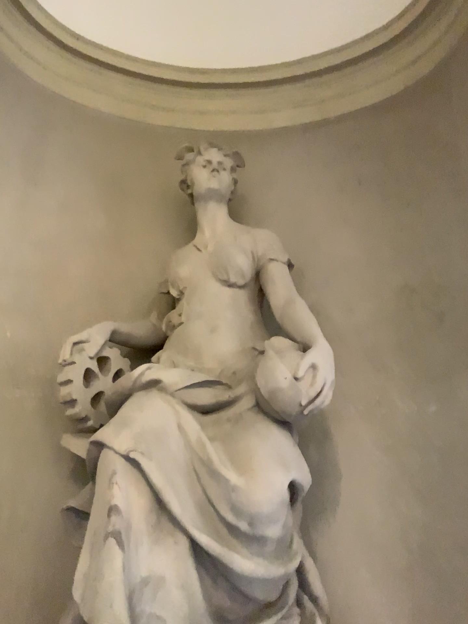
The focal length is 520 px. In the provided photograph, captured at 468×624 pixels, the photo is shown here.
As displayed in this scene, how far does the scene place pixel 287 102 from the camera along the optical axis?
4.18 meters

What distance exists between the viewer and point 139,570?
1.93 m

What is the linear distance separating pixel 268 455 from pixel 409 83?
9.47ft

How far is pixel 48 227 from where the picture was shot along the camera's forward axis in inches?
140

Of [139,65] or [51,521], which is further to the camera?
[139,65]

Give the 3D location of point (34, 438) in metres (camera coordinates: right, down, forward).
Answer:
(-1.20, 0.77, 3.11)

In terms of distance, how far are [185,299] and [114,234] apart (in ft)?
3.43

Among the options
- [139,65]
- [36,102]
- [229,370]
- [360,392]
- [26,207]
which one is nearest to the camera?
[229,370]

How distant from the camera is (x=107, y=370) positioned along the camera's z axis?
2.91 metres

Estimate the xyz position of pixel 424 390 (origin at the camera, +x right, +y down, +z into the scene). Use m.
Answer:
(1.10, 0.46, 3.02)

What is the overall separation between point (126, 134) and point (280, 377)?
2664 millimetres

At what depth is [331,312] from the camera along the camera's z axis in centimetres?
351

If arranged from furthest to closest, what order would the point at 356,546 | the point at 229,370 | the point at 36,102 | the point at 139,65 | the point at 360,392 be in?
the point at 139,65 → the point at 36,102 → the point at 360,392 → the point at 356,546 → the point at 229,370

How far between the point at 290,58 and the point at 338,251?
1845 millimetres

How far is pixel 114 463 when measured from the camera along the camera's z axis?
2020 millimetres

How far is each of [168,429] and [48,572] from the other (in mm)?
1450

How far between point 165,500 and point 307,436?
146 centimetres

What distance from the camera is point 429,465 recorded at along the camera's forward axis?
286 centimetres

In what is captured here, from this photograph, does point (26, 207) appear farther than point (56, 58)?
No

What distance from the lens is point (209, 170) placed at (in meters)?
3.24

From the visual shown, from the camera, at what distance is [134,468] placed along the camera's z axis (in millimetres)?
2014

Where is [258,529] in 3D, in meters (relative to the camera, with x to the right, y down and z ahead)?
(0.09, 0.88, 2.10)
